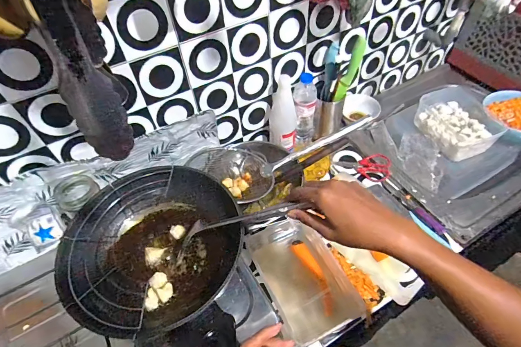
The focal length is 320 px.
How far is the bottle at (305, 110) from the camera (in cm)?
87.7
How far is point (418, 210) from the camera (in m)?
0.82
